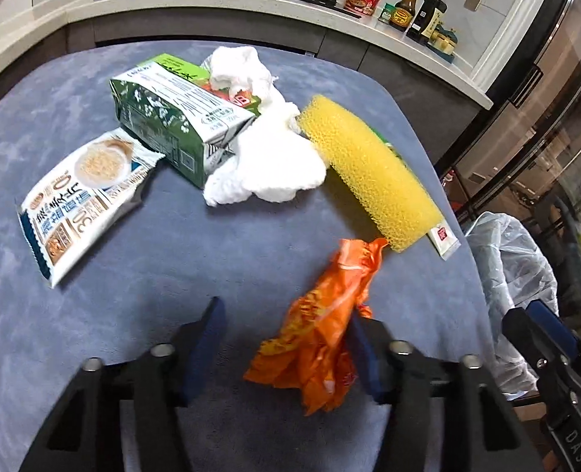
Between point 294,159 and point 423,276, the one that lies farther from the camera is point 423,276.
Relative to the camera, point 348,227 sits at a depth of 7.1 inches.
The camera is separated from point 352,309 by 3.9 inches.
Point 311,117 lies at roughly 6.6 inches from the camera.
